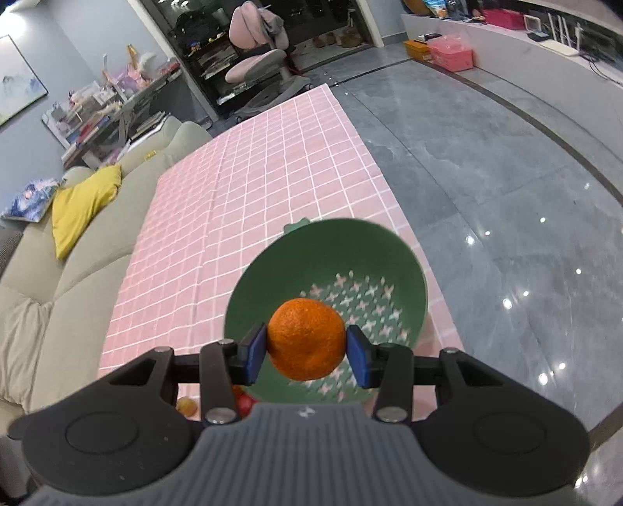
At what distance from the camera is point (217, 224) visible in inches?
21.60

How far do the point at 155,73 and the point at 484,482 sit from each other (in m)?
2.96

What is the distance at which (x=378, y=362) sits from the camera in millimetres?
95

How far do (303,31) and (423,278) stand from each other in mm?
3973

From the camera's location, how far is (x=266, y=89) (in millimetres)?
2065

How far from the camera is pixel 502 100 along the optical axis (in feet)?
3.40

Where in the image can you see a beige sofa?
(47, 304)

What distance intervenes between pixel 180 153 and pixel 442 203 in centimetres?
111.0

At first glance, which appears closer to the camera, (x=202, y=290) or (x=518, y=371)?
(x=202, y=290)

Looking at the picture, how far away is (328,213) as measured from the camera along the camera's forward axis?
0.44 metres

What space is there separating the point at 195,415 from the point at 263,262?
0.22m

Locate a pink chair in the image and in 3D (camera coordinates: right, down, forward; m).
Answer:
(250,67), at (-0.381, -1.300, 1.615)

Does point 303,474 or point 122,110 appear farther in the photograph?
point 122,110

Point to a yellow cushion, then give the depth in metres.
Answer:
(84, 206), 1.020 metres

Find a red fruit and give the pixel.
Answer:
[245,403]

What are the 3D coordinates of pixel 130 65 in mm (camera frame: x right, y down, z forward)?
(-1590, -1763, 1802)

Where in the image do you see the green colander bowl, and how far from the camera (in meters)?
[273, 280], 0.334 meters

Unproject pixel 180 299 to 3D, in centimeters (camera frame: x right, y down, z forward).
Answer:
(-21.8, 6.5, 46.5)

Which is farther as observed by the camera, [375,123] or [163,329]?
[375,123]

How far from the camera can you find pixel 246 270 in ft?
1.03

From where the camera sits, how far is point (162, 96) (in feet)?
7.00

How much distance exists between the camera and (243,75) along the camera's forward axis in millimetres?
1677
